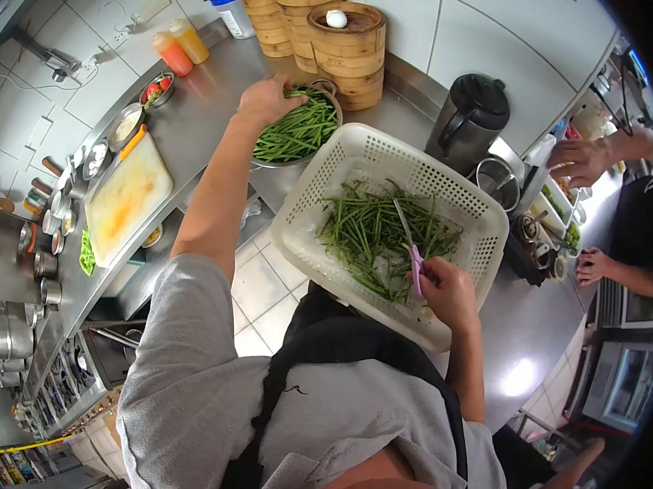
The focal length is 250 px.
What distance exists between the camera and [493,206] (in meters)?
0.40

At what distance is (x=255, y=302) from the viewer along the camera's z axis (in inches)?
54.27

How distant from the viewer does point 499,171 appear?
18.64 inches

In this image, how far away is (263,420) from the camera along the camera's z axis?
16.7 cm

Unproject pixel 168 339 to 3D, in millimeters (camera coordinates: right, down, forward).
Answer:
(-132, 82, 172)

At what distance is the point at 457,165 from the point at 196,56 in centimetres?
98.2

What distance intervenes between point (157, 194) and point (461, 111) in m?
0.73

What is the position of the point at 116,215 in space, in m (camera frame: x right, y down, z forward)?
(-0.648, -0.092, 0.578)

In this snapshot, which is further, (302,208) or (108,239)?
(108,239)

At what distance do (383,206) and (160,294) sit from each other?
0.43m

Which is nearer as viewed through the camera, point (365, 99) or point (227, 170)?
point (227, 170)

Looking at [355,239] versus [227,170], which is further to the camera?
[355,239]

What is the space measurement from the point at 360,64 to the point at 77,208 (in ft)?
3.81

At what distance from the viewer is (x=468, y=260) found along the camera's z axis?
0.46 meters

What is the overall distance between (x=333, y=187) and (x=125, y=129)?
33.96 inches

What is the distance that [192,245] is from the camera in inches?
10.67

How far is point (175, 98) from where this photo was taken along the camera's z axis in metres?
0.73

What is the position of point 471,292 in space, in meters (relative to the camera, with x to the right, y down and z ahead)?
(0.229, 0.075, 0.342)

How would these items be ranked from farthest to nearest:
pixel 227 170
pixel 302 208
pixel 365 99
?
1. pixel 365 99
2. pixel 302 208
3. pixel 227 170

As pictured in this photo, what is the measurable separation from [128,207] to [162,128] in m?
0.38

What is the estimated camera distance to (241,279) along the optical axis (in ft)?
4.67

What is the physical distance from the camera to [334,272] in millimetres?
481

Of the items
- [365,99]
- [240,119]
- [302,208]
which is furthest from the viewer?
[365,99]
